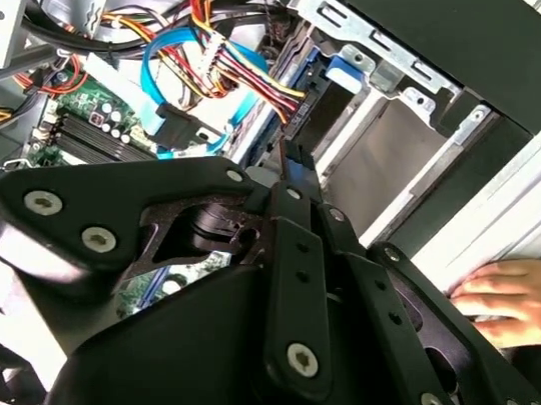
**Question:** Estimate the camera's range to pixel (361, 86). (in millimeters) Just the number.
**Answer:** 179

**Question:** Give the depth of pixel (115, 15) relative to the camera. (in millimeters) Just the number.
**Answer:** 260

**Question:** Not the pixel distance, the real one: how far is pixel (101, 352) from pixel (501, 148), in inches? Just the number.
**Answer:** 7.2

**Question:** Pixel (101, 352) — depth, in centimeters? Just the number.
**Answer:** 5.8

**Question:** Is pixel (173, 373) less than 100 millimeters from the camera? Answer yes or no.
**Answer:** yes

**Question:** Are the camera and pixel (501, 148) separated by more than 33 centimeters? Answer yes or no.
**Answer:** no

